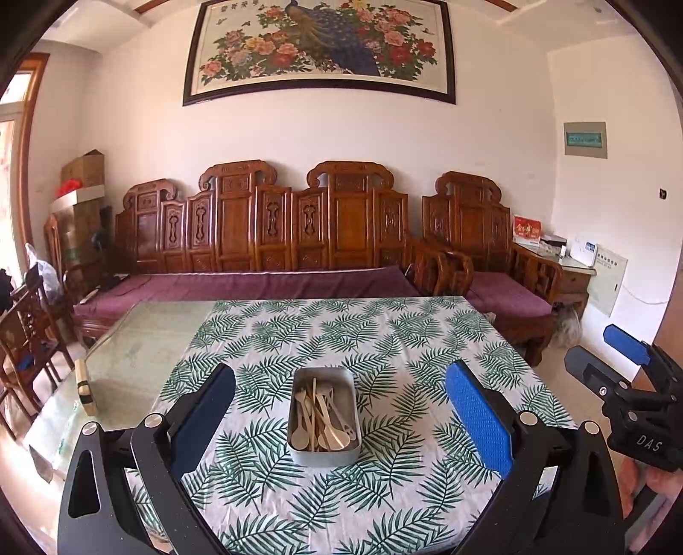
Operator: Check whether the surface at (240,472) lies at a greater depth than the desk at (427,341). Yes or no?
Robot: No
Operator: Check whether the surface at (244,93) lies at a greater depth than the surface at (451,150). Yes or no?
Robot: No
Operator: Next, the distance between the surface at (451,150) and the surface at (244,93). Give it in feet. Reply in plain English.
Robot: A straight line from the surface at (451,150) to the surface at (244,93) would be 4.6 ft long.
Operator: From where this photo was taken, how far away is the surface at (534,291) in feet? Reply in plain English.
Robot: The z-distance from the camera to the surface at (534,291) is 4.3 ft.
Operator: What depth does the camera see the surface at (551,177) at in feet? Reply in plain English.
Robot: From the viewpoint of this photo, the surface at (551,177) is 4.9 ft away.
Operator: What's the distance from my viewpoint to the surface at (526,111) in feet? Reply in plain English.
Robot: The estimated depth of the surface at (526,111) from the camera is 4.3 ft.
